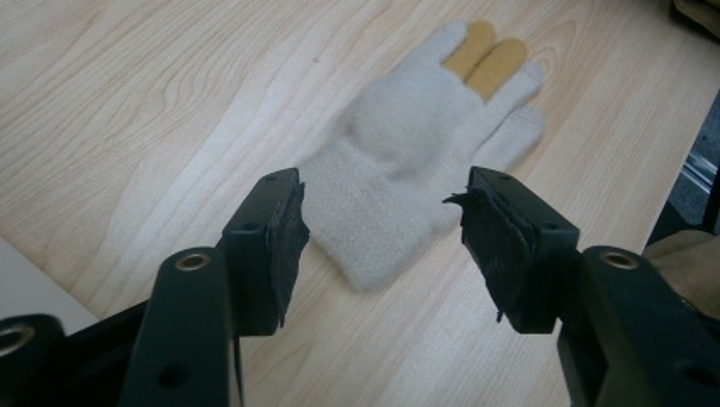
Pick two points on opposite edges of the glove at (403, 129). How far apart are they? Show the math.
True span ~ 7.5 cm
Endpoints: (364, 90), (459, 185)
Span in the image = sqrt((459 - 364)**2 + (185 - 90)**2) = 134 px
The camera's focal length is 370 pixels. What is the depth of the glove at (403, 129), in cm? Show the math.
Depth = focal length * true span / span in the image = 370 * 7.5 / 134 = 20.7 cm
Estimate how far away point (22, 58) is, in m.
0.209
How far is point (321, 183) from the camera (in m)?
0.190
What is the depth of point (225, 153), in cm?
20.6
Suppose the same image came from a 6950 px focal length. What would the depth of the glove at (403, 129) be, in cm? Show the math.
Depth = focal length * true span / span in the image = 6950 * 7.5 / 134 = 389.0 cm
